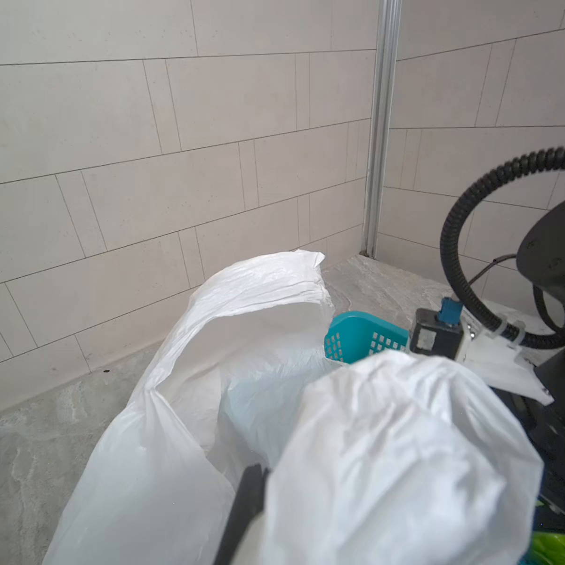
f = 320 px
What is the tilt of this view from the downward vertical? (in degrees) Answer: Around 62 deg.
